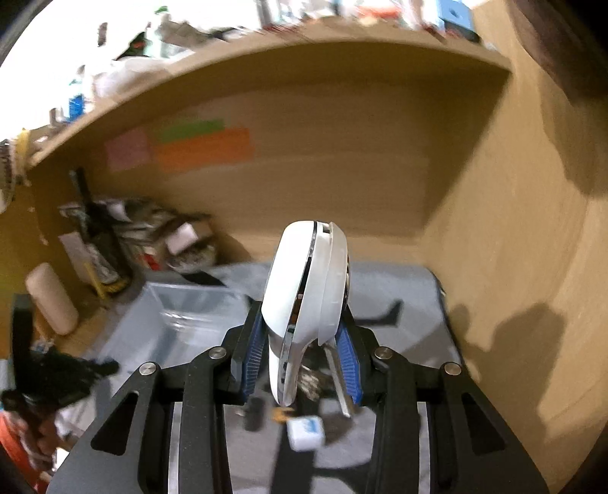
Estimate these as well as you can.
Out of the small white adapter at column 306, row 433 and the surface at column 221, row 101, which one is the farther away?
surface at column 221, row 101

depth check: the mat at column 399, row 289 vs the surface at column 159, row 159, which is farther
surface at column 159, row 159

Estimate the real-world distance between the small white adapter at column 306, row 433 and the mat at column 399, row 289. I need it in cm.
26.5

depth from camera for the surface at column 226, row 418
I need it in cm.
20.5

